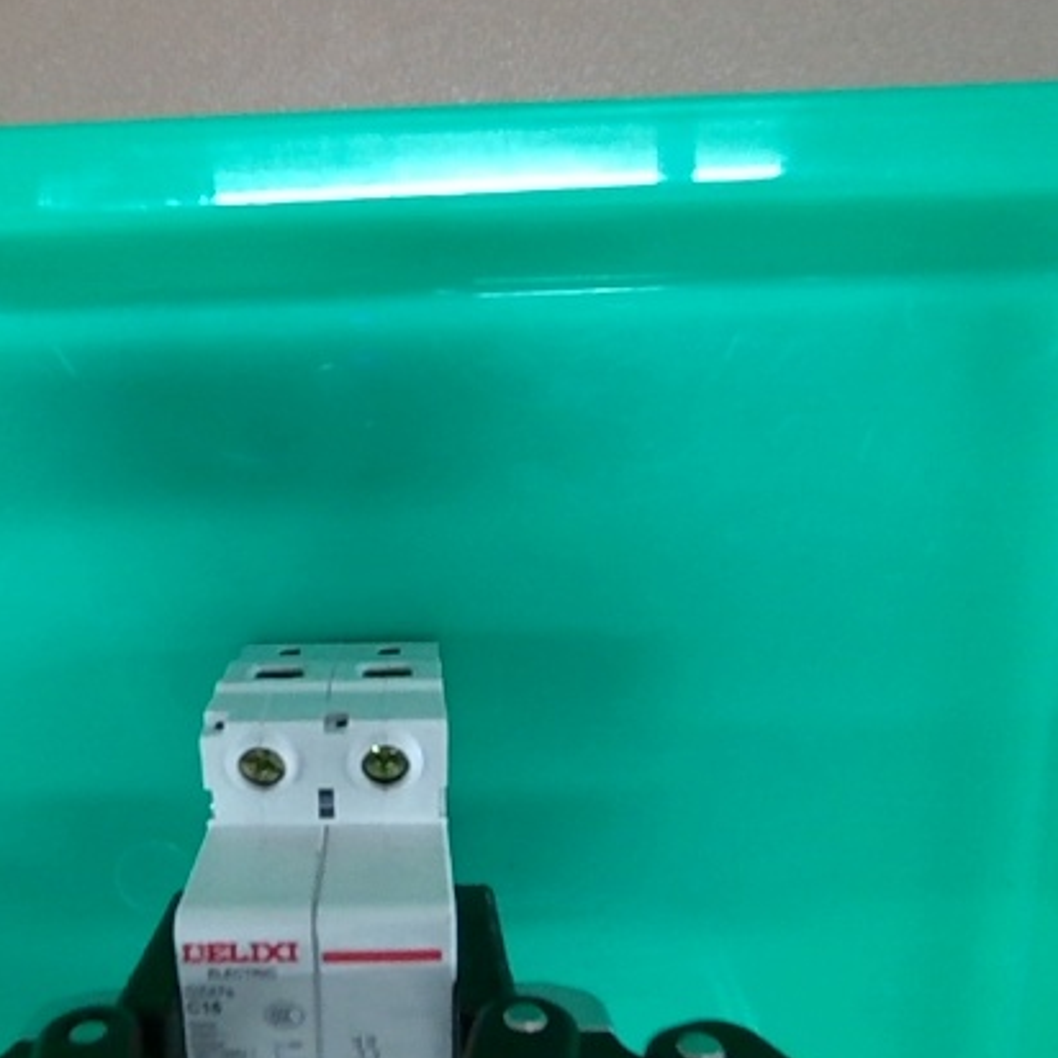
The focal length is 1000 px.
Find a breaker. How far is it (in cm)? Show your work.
Position in the image: (314, 928)
Endpoints: (175, 920), (452, 913)
Span in the image = sqrt((452 - 175)^2 + (920 - 913)^2) = 277 px
Actual span: about 3.5 cm
Depth = focal length * actual span / span in the image = 1000 * 3.5 / 277 = 12.6 cm
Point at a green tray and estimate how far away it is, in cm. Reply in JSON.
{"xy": [763, 432], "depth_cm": 17.3}
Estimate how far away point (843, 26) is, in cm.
15.7
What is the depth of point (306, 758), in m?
0.14
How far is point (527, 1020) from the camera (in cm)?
11.6
